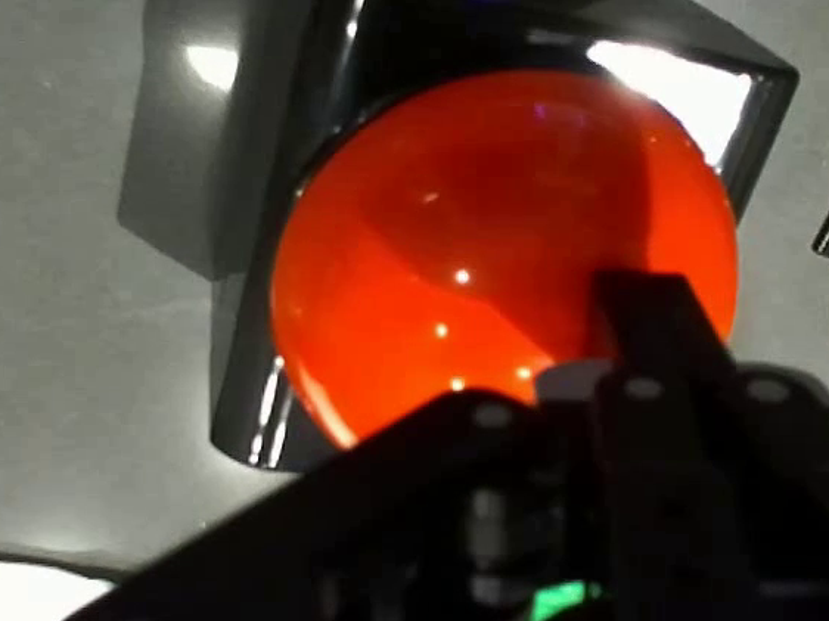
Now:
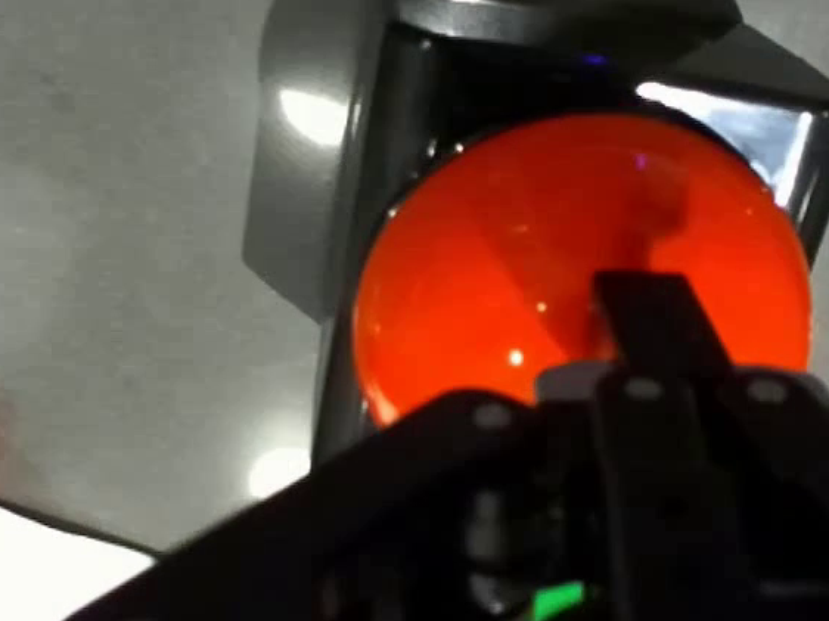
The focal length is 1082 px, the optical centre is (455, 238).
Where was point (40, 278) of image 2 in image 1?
out of view
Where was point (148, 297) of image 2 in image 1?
[1, 307]
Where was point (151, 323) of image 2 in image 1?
[10, 334]
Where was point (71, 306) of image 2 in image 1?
out of view
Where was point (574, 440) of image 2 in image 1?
on the gripper
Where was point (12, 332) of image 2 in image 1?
out of view
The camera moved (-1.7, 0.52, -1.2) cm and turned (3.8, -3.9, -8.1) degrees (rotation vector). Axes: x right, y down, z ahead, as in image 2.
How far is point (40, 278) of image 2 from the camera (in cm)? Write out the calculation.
In image 1: out of view, so can't triangulate
Depth by eye ≈ 30.1 cm
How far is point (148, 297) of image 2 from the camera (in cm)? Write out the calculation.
In image 1: (1, 307)
Lens distortion: small
With the camera's turn undone = (1, 307) rotated by (-3.8, 3.9, 8.1) degrees = (73, 318)
Shift in x = 73 - 148 = -75 px
Pixels from centre = 73 - 455 = -382 px
Depth = (focal length · move right - pixels from centre · move ahead) / shift = (1082 · (-1.7) - (-382) · (-1.2)) / (-75) = (-1839.4 - 458.4) / (-75) = -2297.8 / (-75) = 30.6 cm
